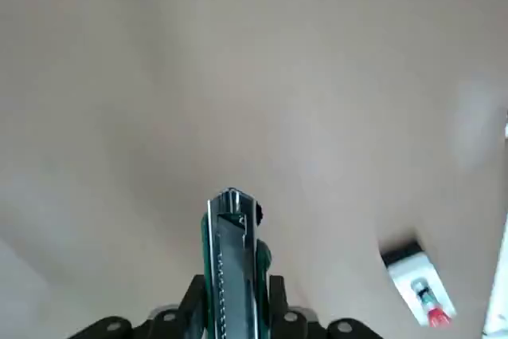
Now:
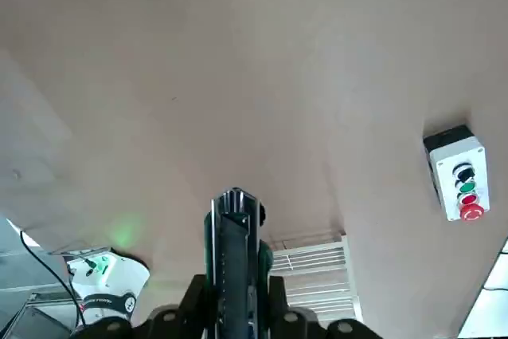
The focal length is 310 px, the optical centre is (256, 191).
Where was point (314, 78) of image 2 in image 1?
[270, 217]
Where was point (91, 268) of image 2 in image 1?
out of view
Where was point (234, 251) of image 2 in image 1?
moved
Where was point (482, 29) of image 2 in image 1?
[409, 171]
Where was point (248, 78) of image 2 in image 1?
hidden
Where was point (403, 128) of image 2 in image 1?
[360, 246]
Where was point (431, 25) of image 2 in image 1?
[366, 171]
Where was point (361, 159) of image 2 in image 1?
[327, 274]
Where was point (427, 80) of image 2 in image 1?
[373, 210]
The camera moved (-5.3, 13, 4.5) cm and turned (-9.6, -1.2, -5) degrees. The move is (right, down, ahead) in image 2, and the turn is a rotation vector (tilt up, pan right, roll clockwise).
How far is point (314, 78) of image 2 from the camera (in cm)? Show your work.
Same point in image 1: (270, 217)
Lens distortion: small
Without the rotation = (270, 217) rotated by (9.6, 1.2, 5) degrees = (276, 166)
Disparity in y = 166 − 78 = 88 px
Pixels from centre = 166 − 191 = -25 px
Depth = (focal length × move down − pixels from centre × move ahead) ÷ disparity = (310 × 13 − (-25) × 4.5) ÷ 88 = (4030 − (-112.5)) ÷ 88 = 4142.5 ÷ 88 = 47.1 cm
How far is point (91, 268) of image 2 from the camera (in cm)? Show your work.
Same point in image 1: out of view, so can't triangulate
Depth by eye ≈ 74.9 cm
